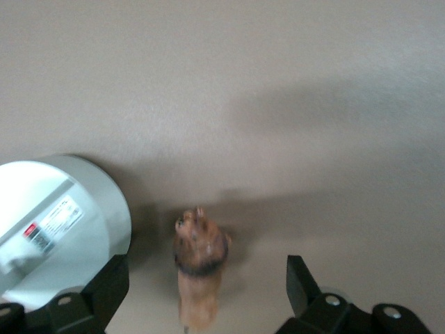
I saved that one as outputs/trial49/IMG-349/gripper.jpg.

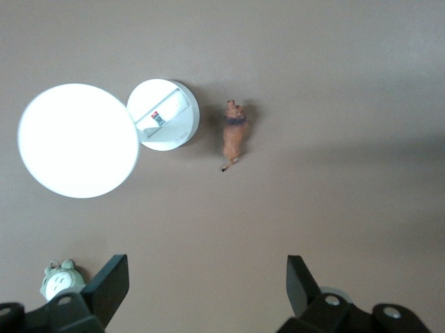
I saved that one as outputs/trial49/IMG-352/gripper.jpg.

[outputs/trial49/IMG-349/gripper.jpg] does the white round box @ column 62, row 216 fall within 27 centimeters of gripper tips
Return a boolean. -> true
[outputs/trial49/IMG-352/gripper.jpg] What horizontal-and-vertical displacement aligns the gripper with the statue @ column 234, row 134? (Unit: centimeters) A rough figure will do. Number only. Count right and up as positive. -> +2, +9
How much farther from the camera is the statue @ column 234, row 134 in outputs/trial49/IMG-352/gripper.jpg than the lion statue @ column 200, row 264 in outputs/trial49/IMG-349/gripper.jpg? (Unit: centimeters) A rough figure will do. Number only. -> 25
